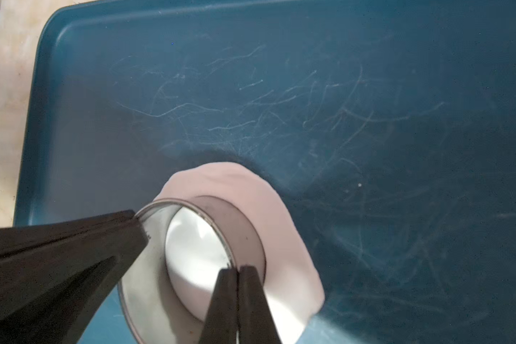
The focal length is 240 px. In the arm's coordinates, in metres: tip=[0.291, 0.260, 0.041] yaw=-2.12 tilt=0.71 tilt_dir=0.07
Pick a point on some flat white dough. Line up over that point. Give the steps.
Flat white dough: at (284, 235)
Going straight down, the gripper lands at: (254, 269)
Gap right in the picture ≈ 0.012 m
Gap up in the picture ≈ 0.015 m
Picture right, in the arm's axes = (cos(yaw), sin(yaw)) = (cos(-2.12), sin(-2.12)) = (-0.522, -0.853)
Picture up, in the arm's axes = (-sin(yaw), cos(yaw)) = (0.853, -0.522)
Move = gap right * picture right + gap up * picture up = 0.012 * (-0.522, -0.853) + 0.015 * (0.853, -0.522) = (0.007, -0.018) m
New position = tip + move = (0.291, 0.260) + (0.007, -0.018) = (0.298, 0.242) m
Length of the move = sqrt(0.007^2 + (-0.018)^2) = 0.019 m
Lined up before moving (within 0.02 m)? 0.019 < 0.02, so yes
